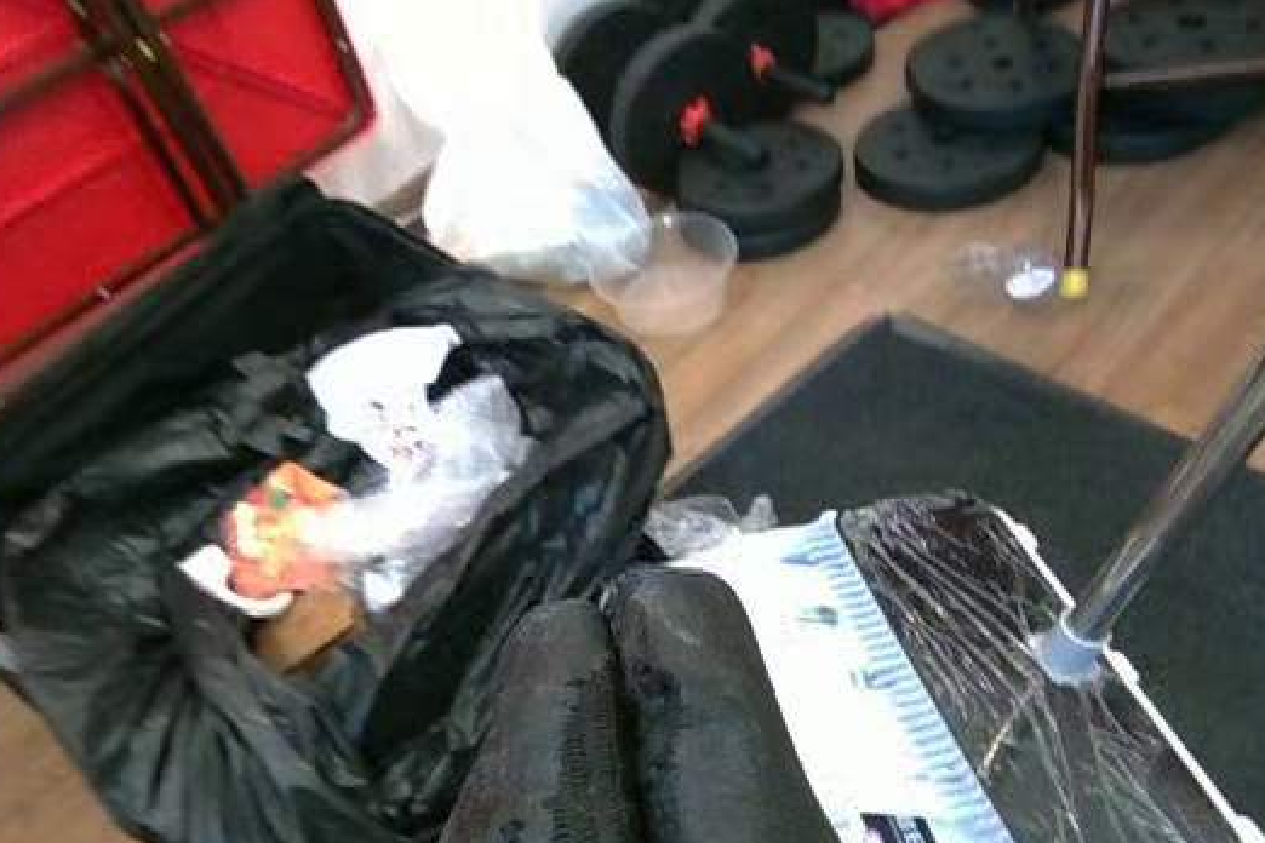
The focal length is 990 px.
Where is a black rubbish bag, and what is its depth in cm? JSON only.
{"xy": [44, 531], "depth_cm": 78.0}
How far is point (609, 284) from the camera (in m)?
1.205
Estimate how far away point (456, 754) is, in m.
0.699
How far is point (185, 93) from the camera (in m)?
1.002
